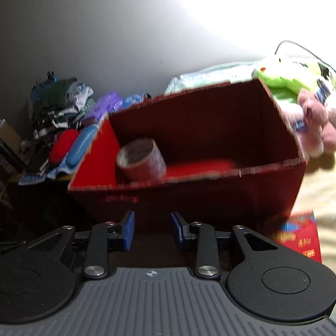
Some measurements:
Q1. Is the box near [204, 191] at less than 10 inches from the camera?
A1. yes

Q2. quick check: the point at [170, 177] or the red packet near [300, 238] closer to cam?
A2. Should be the red packet near [300, 238].

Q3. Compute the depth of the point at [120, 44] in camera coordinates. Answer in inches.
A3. It's 25.4 inches away.

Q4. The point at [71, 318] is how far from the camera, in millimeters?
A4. The point at [71, 318] sits about 33 millimeters away.

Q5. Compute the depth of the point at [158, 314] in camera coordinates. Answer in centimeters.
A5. The camera is 3.9 centimeters from the point at [158, 314].

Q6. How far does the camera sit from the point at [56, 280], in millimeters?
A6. 44 millimeters.

